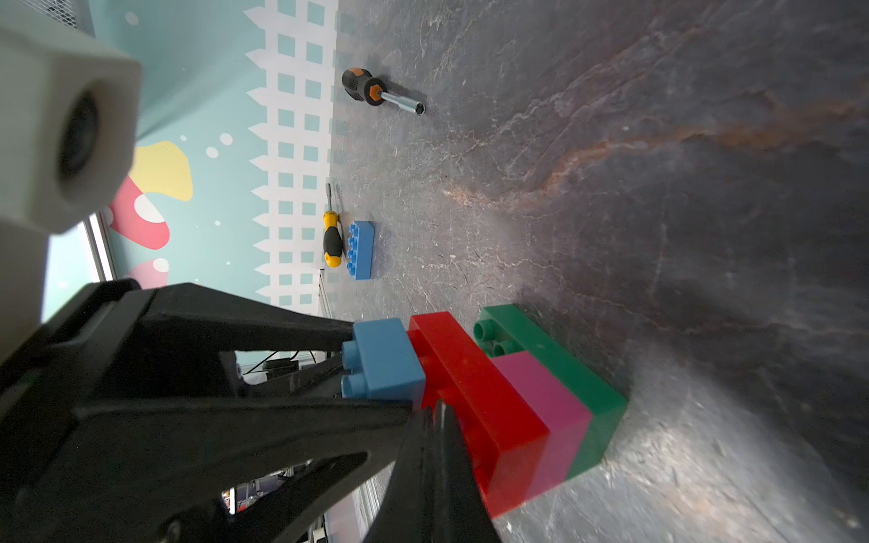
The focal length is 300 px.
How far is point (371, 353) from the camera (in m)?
0.107
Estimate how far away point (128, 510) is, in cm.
6.2
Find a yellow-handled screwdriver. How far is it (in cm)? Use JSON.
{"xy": [333, 244], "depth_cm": 53.1}
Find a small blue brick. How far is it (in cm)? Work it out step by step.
Location: (381, 363)
Opposite edges: (342, 353), (420, 365)
Apparent size = √((420 - 342)² + (365 - 353)²) = 79 px
True size ≈ 3.0 cm
Distance = focal length · true size / apparent size = 300 · 3.0 / 79 = 11.4 cm
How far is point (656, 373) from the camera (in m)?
0.100
